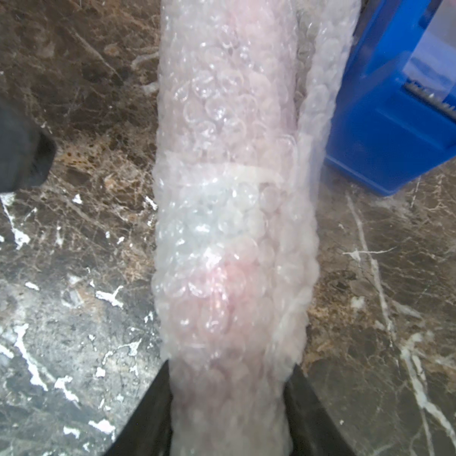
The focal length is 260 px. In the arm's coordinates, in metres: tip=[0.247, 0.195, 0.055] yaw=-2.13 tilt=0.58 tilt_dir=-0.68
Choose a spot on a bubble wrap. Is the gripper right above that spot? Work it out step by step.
Bubble wrap: pixel (239, 159)
Going straight down, the gripper lands at: (231, 372)
Gap right in the image ≈ 0.002 m
Gap up in the image ≈ 0.073 m
Image right, in the arm's axes = (cos(yaw), sin(yaw)) = (cos(-2.13), sin(-2.13)) = (-0.531, -0.848)
Image up, in the arm's axes = (-sin(yaw), cos(yaw)) = (0.848, -0.531)
Move = gap right · image right + gap up · image up = 0.002 · (-0.531, -0.848) + 0.073 · (0.848, -0.531) = (0.061, -0.040) m
Target = tip + move = (0.247, 0.195) + (0.061, -0.040) = (0.308, 0.155) m
Length of the move = √(0.061² + (-0.040)²) = 0.073 m
Lined up (within 0.02 m)? 0.073 ≥ 0.02, so no
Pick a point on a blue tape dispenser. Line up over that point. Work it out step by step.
Blue tape dispenser: pixel (414, 113)
Going straight down, the gripper lands at: (231, 372)
Gap right in the image ≈ 0.070 m
Gap up in the image ≈ 0.093 m
Image right, in the arm's axes = (cos(yaw), sin(yaw)) = (cos(-2.13), sin(-2.13)) = (-0.531, -0.848)
Image up, in the arm's axes = (-sin(yaw), cos(yaw)) = (0.848, -0.531)
Move = gap right · image right + gap up · image up = 0.070 · (-0.531, -0.848) + 0.093 · (0.848, -0.531) = (0.042, -0.109) m
Target = tip + move = (0.247, 0.195) + (0.042, -0.109) = (0.289, 0.086) m
Length of the move = √(0.042² + (-0.109)²) = 0.117 m
Lined up already (within 0.02 m)? 0.117 ≥ 0.02, so no
